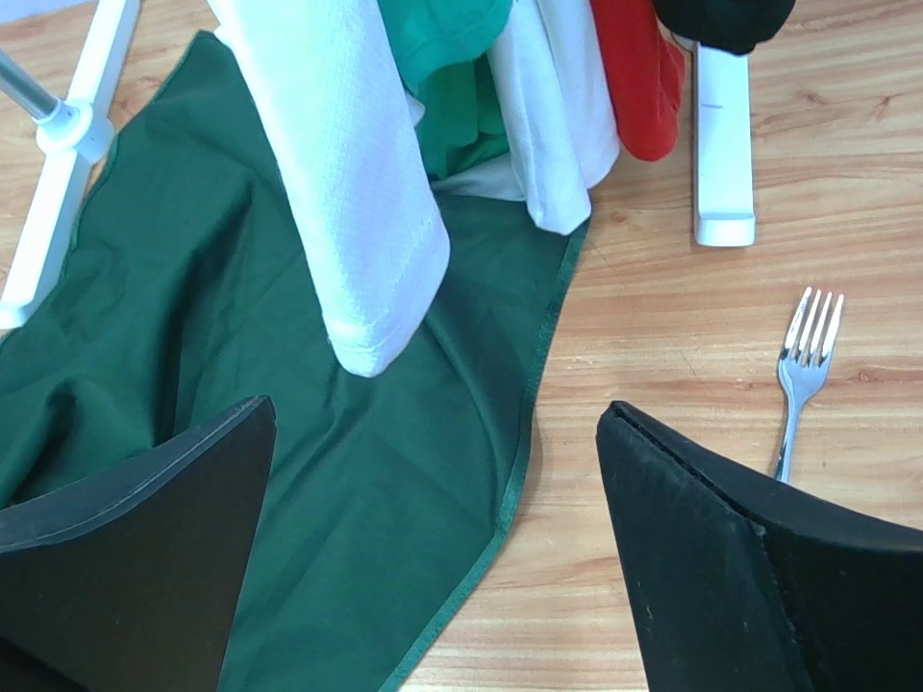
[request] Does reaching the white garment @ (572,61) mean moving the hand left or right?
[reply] Right, no doubt.
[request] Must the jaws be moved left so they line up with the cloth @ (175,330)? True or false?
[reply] true
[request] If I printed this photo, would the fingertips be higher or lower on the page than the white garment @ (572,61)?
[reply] In the photo, the fingertips appear lower than the white garment @ (572,61).
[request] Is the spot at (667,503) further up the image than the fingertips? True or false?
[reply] False.
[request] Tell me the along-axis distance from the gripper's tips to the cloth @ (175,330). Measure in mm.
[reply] 209mm forward.
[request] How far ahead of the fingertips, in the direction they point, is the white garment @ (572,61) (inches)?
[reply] Around 8in forward.
